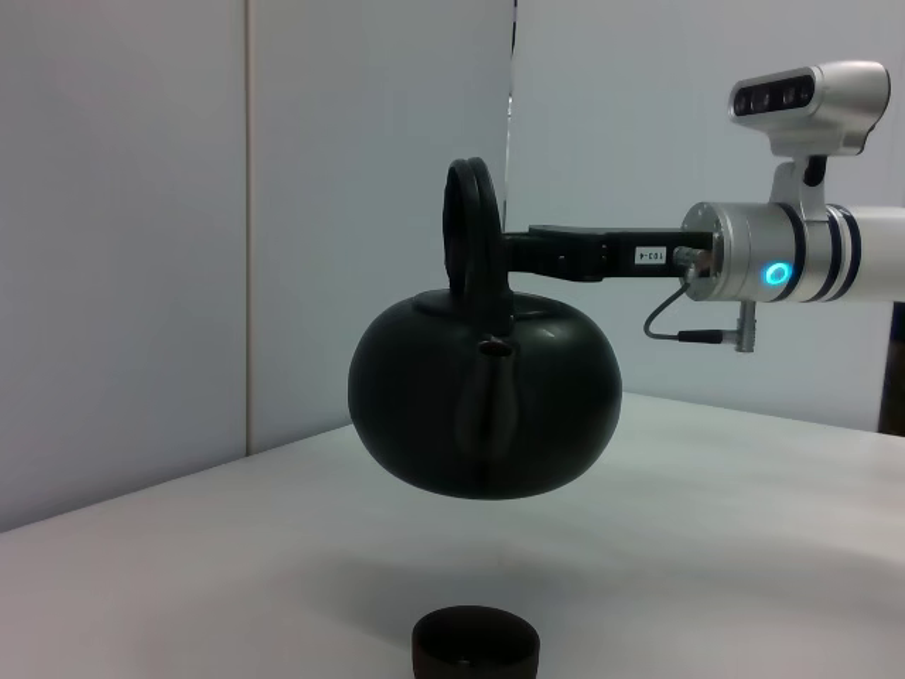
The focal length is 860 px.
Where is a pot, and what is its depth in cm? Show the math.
Location: (477, 642)
Endpoints: (412, 642), (539, 642)
Size in the image = 539 - 412 = 127 px
Real size ~ 5.0 cm
Distance from the camera = focal length * real size / size in the image = 860 * 5.0 / 127 = 33.9 cm
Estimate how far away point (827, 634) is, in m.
0.418
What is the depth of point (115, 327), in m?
0.555
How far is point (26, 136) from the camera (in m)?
0.487
